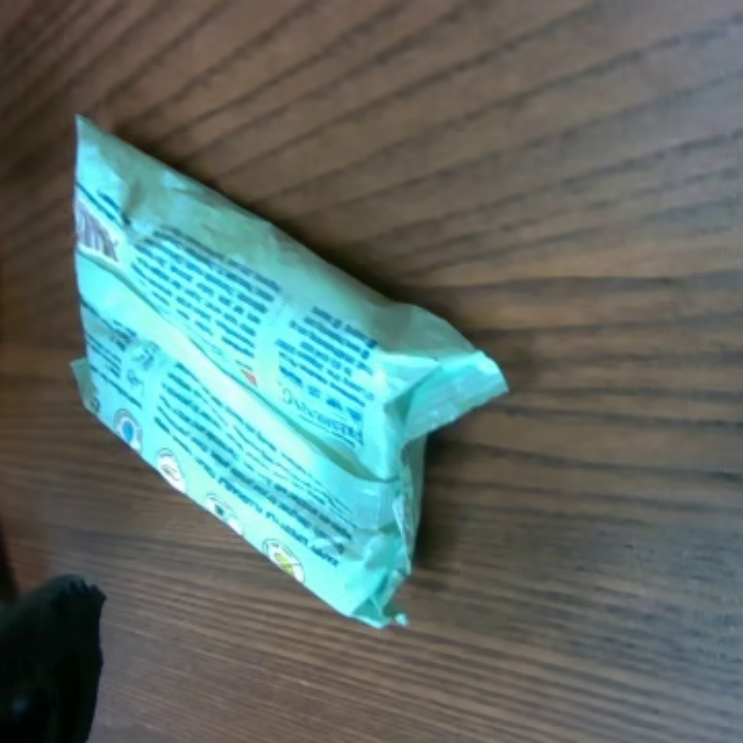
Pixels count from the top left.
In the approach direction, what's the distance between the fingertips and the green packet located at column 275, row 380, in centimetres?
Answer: Something like 4.5 centimetres.
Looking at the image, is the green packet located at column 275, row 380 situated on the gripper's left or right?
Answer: Left, that's it.
